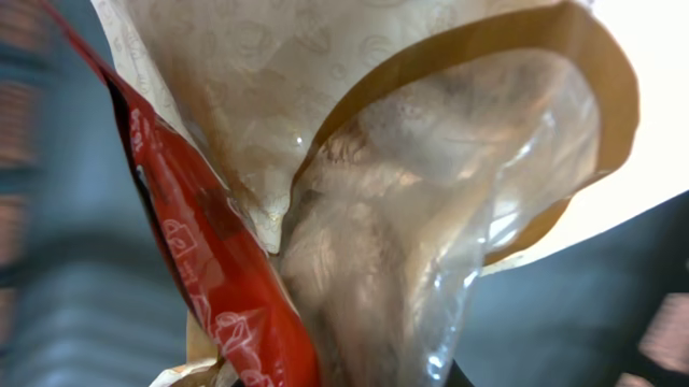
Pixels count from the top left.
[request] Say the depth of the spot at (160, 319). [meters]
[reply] I'd say 0.141 m.
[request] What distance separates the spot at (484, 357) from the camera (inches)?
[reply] 6.2 in, roughly.
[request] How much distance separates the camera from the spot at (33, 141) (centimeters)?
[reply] About 11.6 cm.
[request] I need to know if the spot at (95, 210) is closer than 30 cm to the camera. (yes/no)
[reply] yes
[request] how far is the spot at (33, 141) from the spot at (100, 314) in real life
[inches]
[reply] Close to 2.7 in.
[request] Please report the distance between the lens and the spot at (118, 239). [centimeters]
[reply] It's 13.3 cm away.
